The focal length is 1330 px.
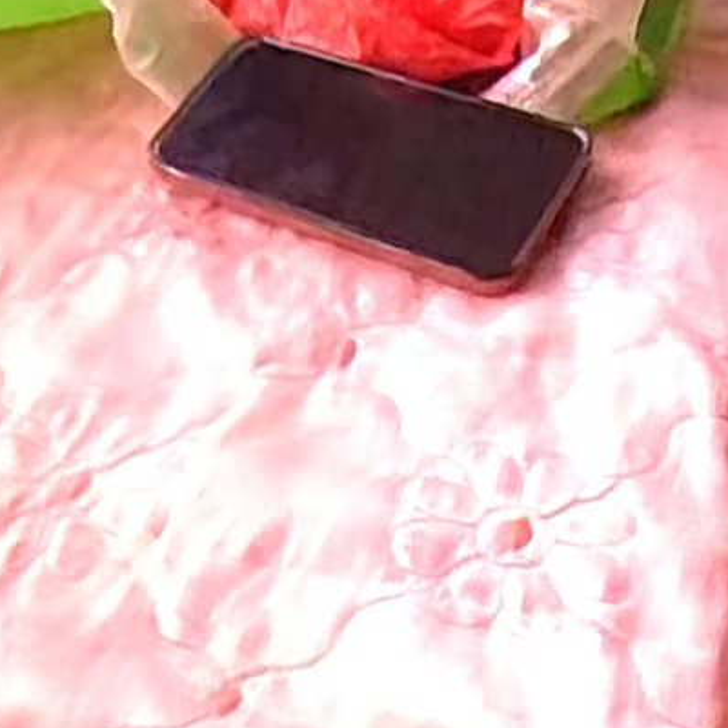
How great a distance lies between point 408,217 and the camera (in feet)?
1.564

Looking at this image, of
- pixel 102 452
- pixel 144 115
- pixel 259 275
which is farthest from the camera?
pixel 144 115

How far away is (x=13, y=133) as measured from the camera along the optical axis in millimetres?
564

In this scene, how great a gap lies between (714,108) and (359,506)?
0.226 metres

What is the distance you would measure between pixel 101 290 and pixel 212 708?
0.592 ft

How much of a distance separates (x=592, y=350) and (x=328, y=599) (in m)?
0.120

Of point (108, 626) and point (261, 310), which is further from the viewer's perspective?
point (261, 310)

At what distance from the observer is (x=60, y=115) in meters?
0.569

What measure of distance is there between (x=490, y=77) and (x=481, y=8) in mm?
27

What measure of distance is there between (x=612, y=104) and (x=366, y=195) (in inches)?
4.01

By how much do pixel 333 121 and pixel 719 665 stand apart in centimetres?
25.4

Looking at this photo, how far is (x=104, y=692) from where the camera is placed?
374 mm

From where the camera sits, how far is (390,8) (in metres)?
0.507

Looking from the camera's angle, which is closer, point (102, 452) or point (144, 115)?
point (102, 452)

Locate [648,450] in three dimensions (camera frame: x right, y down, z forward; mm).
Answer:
(88, 27, 409)

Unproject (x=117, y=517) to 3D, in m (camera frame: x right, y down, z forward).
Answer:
(-0.075, 0.047, 0.419)

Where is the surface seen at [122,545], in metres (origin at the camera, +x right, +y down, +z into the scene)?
(-0.072, 0.054, 0.413)

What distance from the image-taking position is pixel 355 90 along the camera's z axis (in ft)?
1.698

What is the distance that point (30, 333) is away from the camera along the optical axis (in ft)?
1.586

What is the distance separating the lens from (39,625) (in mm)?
392

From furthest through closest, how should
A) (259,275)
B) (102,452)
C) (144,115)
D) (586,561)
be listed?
(144,115), (259,275), (102,452), (586,561)

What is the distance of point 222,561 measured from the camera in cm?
40.1

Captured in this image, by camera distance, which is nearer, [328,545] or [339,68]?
[328,545]
